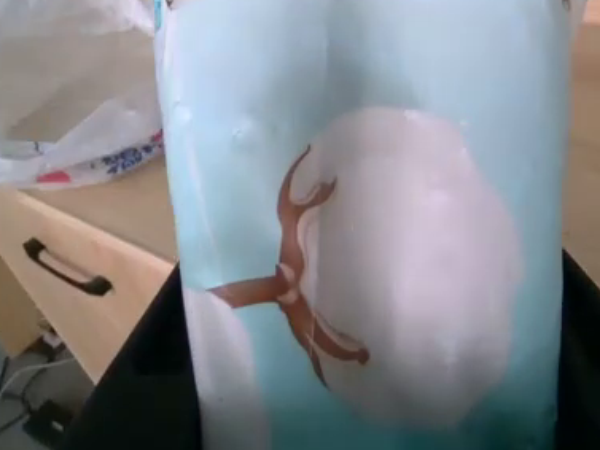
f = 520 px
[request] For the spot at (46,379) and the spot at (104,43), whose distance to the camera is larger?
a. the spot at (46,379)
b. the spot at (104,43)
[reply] a.
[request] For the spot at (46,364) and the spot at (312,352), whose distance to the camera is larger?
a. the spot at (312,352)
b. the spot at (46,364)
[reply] b.
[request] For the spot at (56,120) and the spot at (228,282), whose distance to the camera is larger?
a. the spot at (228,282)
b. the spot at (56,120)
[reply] b.
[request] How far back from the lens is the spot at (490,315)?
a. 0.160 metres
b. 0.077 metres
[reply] b.
